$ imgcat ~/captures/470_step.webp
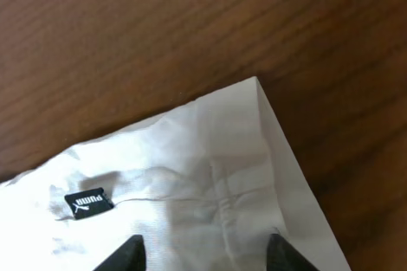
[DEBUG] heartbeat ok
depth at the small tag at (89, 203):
4.5 inches.
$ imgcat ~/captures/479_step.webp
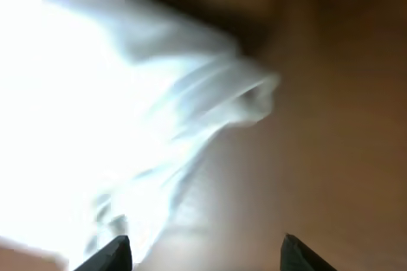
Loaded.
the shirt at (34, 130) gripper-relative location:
Left by 5.0 inches; up by 0.1 inches; forward by 4.8 inches.
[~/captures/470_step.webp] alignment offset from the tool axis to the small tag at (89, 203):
Left by 1.8 inches; up by 0.2 inches.
